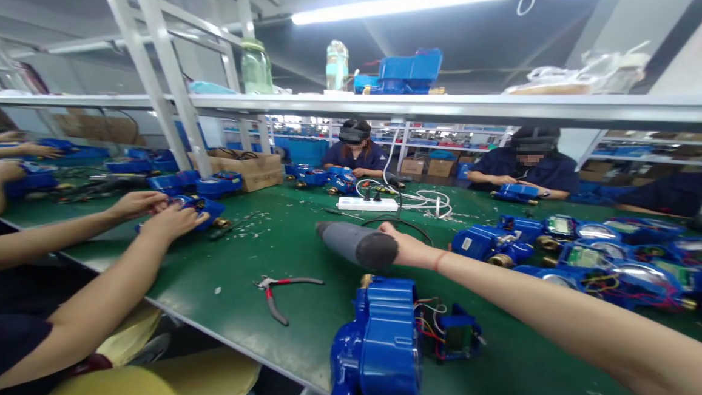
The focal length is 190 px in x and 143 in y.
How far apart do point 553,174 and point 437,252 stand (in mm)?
1203

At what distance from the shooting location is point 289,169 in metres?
1.11

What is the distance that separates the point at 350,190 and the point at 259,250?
0.54 meters

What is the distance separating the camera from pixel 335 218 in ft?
2.25

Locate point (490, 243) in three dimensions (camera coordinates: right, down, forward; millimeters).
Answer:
(316, 141, 420)

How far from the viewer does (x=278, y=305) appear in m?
0.33

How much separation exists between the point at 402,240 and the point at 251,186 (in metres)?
0.79

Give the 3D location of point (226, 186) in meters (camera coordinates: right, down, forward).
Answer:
(-0.494, -0.055, 0.797)

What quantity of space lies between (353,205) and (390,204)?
14.7cm

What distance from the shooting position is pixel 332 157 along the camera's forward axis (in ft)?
4.75

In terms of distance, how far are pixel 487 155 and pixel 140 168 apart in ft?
6.77

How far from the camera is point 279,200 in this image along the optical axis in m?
0.82

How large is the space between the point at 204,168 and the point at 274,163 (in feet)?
0.92

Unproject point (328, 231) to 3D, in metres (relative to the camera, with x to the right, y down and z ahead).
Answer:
(-0.043, 0.089, 0.378)

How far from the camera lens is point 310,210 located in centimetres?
72.8

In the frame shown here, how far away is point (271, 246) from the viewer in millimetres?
500

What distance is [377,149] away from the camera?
1.38 metres

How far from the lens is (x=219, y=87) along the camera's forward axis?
0.65 m
